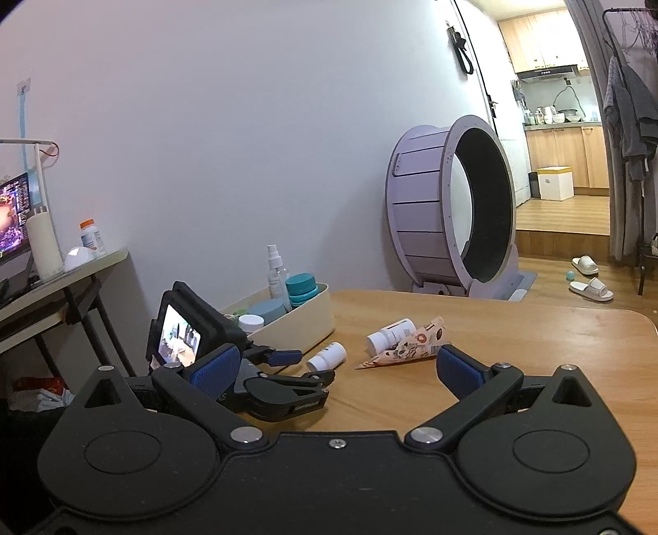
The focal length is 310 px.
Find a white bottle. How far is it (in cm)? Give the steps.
Pixel: (382, 340)
Opposite edges: (367, 348), (414, 324)
Size in pixels = sqrt((414 - 367)^2 + (348 - 324)^2) = 53 px
Actual size: about 6.4 cm
Distance = focal length * actual size / size in pixels = 310 * 6.4 / 53 = 37.4 cm
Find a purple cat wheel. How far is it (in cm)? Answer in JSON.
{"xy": [485, 270], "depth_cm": 142.9}
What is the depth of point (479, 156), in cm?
143.6
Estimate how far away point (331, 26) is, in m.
1.070
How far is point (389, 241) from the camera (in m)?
1.420
